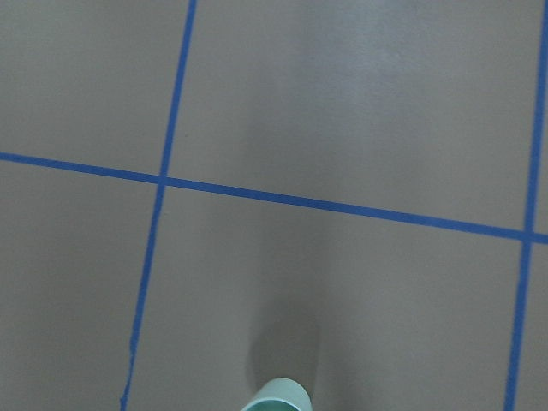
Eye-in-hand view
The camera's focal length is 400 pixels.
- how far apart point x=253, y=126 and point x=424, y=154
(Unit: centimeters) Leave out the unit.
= 19.4
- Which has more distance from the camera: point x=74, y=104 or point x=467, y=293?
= point x=74, y=104
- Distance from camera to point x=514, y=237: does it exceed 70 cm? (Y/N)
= N
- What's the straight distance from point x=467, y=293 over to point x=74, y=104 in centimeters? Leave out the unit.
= 50.7
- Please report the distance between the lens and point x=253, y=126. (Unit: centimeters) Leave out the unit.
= 45.9
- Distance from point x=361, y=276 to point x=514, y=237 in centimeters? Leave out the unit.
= 16.3
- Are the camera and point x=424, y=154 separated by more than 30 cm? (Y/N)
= Y
